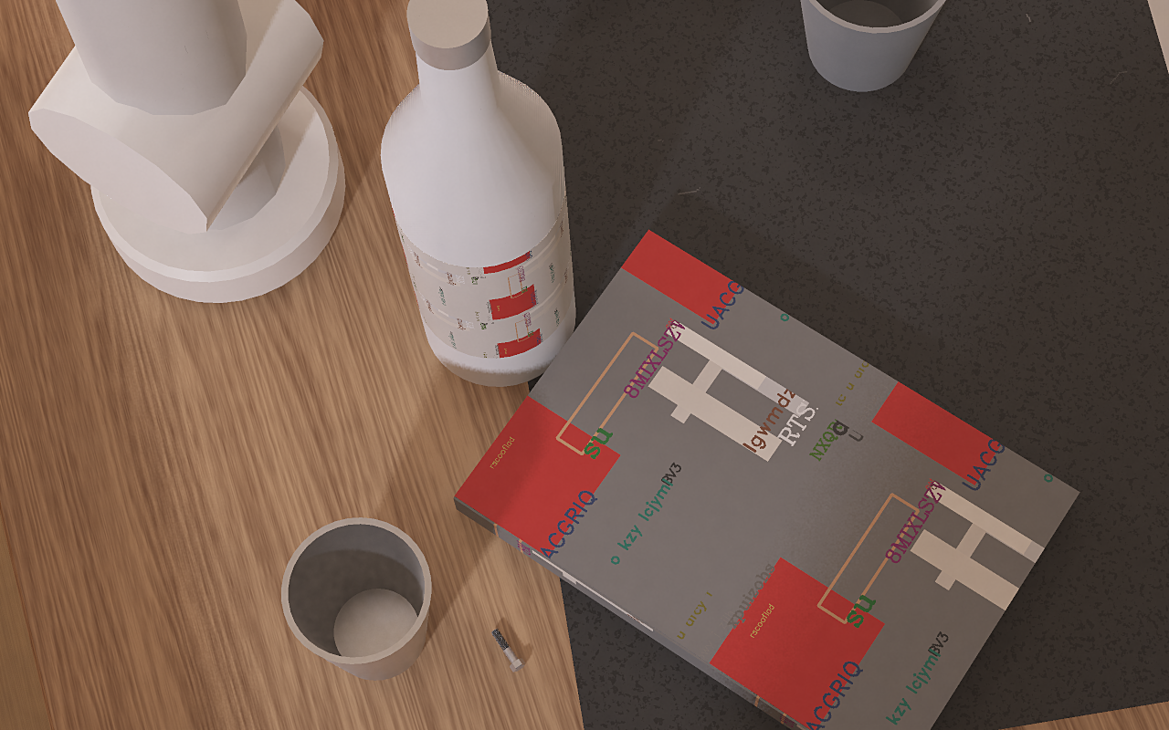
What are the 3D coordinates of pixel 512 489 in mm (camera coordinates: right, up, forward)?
(-34, -59, 1029)

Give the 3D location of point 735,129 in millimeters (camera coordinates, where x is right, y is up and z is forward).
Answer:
(78, 121, 1114)

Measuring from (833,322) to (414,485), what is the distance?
22.2 cm

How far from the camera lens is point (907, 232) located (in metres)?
1.091

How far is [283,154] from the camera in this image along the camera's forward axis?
1074 millimetres

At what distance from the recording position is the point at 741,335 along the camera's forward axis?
41.46 inches

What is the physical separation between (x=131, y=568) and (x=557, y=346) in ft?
0.758

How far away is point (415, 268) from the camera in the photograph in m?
0.964

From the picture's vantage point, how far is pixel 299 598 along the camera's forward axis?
0.969 m

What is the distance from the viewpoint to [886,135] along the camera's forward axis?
1.110 m

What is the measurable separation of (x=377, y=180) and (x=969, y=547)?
351 mm

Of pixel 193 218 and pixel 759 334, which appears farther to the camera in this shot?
pixel 759 334

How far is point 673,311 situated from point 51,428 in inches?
12.25

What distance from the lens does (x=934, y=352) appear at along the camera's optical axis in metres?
1.068

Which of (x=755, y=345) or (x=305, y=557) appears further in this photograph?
(x=755, y=345)

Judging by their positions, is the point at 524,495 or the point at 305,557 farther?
the point at 524,495

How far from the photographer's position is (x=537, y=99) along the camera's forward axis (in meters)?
0.903
